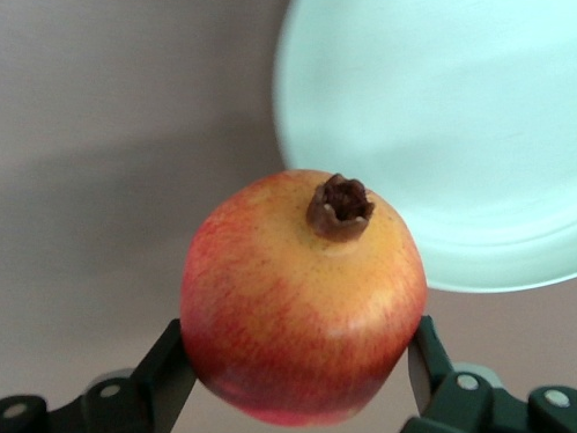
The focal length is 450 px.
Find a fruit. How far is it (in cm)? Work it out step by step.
Pixel: (303, 298)
Edge pixels: (230, 403), (364, 188)
Span in pixels = √((364 - 230)² + (403 - 188)²) = 253 px
Actual span ≈ 6.8 cm
Distance from the camera = focal length × actual span / span in pixels = 450 × 6.8 / 253 = 12.1 cm
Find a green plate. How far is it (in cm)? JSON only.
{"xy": [488, 49], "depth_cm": 21.5}
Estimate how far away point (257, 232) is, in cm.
11.9
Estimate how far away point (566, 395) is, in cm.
10.0
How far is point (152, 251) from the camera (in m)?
0.274
